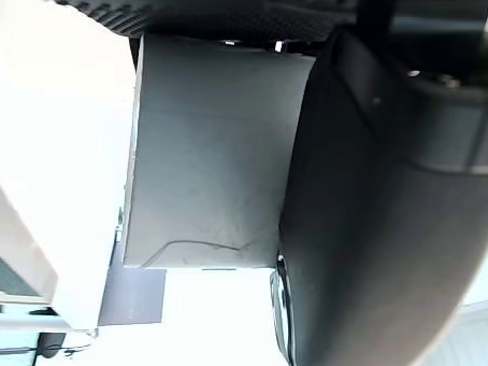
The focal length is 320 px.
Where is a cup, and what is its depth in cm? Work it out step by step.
Location: (212, 153)
Opposite edges: (204, 267), (227, 47)
Size in pixels = √((227 − 204)² + (267 − 47)²) = 221 px
Real size ≈ 6.0 cm
Distance = focal length × real size / size in pixels = 320 × 6.0 / 221 = 8.7 cm
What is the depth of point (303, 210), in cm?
6.8
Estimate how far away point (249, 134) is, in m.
0.085
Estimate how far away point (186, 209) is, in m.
0.086
